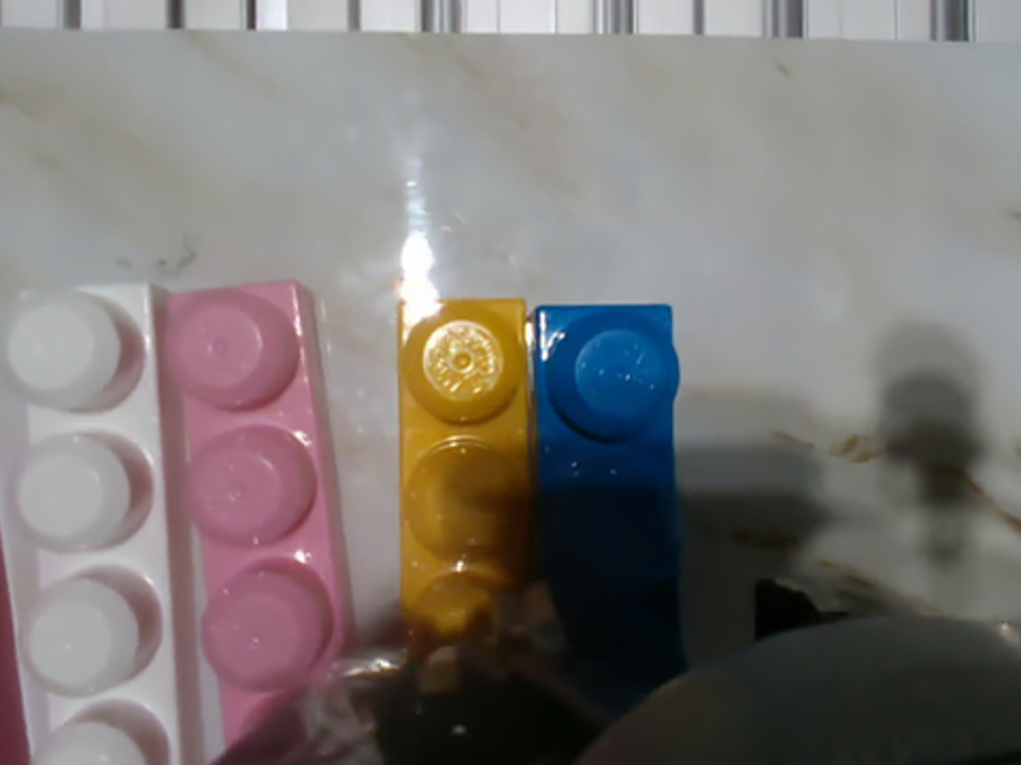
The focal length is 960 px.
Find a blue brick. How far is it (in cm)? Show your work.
Position in the image: (605, 343)
Endpoints: (539, 500), (675, 497)
Size in pixels = √((675 − 539)² + (500 − 497)²) = 136 px
Physical size ≈ 2.9 cm
Depth = focal length × physical size / size in pixels = 960 × 2.9 / 136 = 20.5 cm
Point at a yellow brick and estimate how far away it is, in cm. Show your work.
Position in the image: (462, 338)
Endpoints: (400, 470), (528, 470)
Size in pixels = 528 − 400 = 128 px
Physical size ≈ 3.0 cm
Depth = focal length × physical size / size in pixels = 960 × 3.0 / 128 = 22.5 cm
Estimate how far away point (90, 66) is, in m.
0.246
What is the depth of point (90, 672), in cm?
21.0
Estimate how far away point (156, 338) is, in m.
0.229
